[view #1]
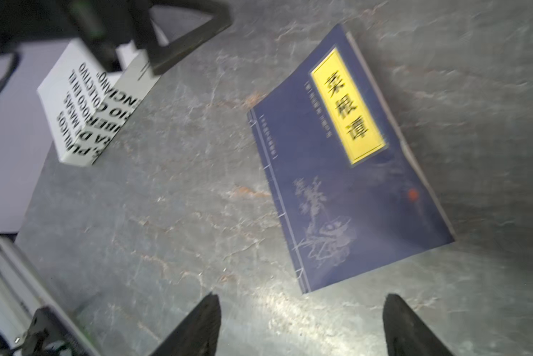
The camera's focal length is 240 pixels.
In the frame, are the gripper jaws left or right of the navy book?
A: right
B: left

B

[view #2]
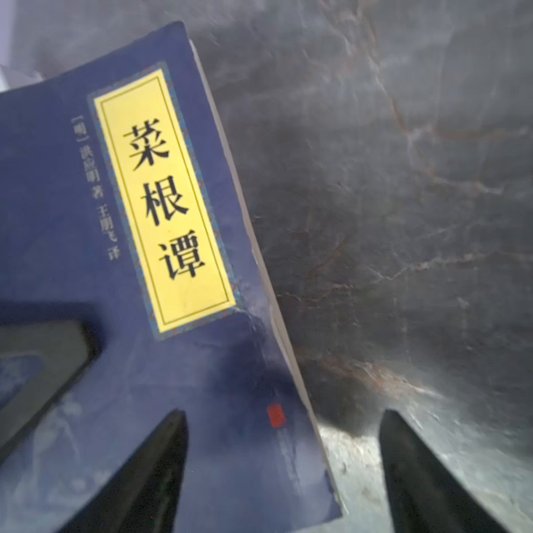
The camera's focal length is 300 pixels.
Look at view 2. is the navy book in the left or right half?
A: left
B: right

A

